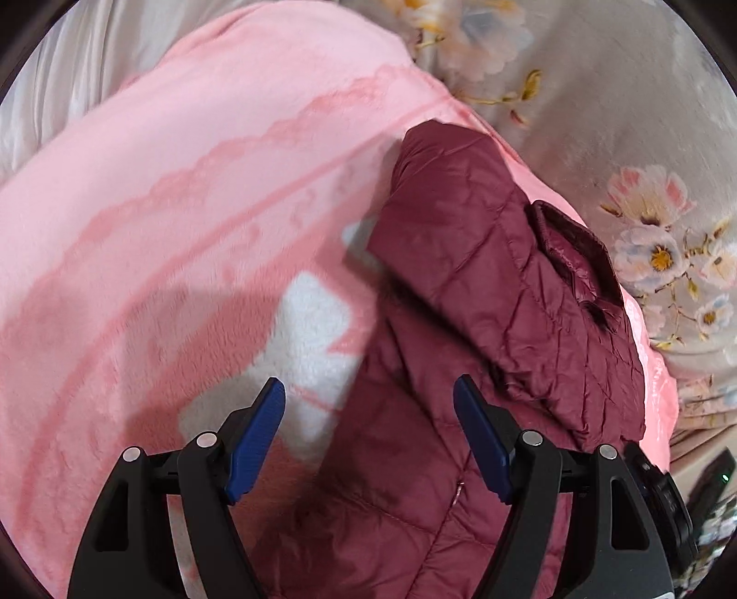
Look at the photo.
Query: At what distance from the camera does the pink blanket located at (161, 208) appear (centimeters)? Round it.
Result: 14 cm.
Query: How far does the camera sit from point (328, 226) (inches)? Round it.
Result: 8 in.
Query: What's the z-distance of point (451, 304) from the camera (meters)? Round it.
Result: 0.17 m.
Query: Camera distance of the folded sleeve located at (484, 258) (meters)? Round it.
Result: 0.18 m.
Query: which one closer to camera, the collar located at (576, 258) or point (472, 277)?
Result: Point (472, 277).
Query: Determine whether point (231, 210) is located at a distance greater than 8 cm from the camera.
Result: Yes.
